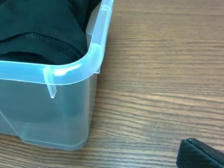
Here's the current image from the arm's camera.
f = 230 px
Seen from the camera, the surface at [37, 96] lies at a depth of 165 millimetres.
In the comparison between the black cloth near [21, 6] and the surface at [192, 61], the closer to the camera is the black cloth near [21, 6].
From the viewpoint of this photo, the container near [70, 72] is 138 millimetres away.
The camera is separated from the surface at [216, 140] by 264 millimetres.
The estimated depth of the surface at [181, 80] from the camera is 324 millimetres.
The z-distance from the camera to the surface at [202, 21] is 429 millimetres.
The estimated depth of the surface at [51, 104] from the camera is 174 millimetres.
